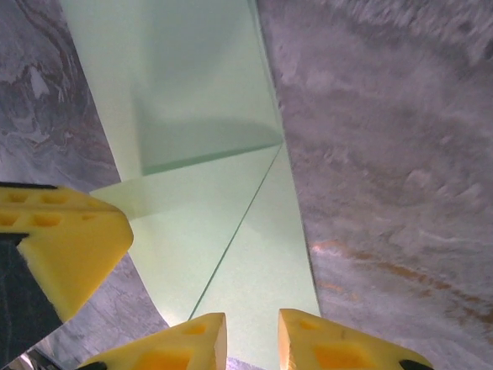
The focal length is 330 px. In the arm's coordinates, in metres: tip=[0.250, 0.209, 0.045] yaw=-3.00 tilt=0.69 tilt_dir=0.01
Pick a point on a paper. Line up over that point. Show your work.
Paper: pixel (177, 75)
Going straight down, the gripper lands at: (307, 278)
Error right in the picture ≈ -0.056 m
Error up in the picture ≈ 0.068 m
Picture right, in the arm's axes = (cos(yaw), sin(yaw)) = (cos(-3.00), sin(-3.00)) = (-0.990, -0.141)
Picture up, in the arm's axes = (-sin(yaw), cos(yaw)) = (0.141, -0.990)
Move = error right × picture right + error up × picture up = -0.056 × (-0.990, -0.141) + 0.068 × (0.141, -0.990) = (0.065, -0.059) m
Goal = tip + move = (0.250, 0.209) + (0.065, -0.059) = (0.315, 0.150) m
Length of the move = √(0.065² + (-0.059)²) = 0.088 m
Already lined up (within 0.02 m)? 0.088 ≥ 0.02, so no
